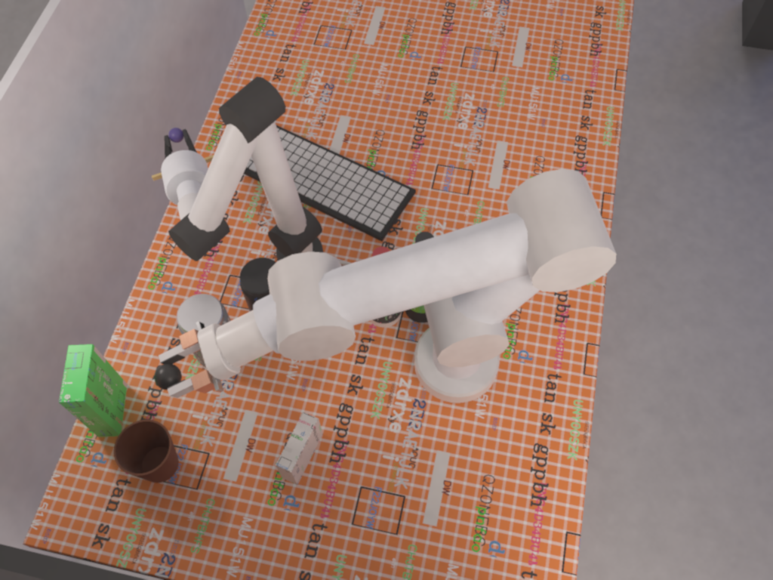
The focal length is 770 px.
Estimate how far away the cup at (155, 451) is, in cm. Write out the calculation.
Actual size: about 9.8 cm
Edges: (117, 439), (178, 459)
Size in pixels = sqrt((178 - 117)^2 + (459 - 439)^2) = 64 px
Depth = focal length * actual size / size in pixels = 770 * 9.8 / 64 = 117.9 cm
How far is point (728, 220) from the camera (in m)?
2.42
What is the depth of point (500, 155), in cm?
153.7
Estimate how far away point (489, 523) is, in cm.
119.8
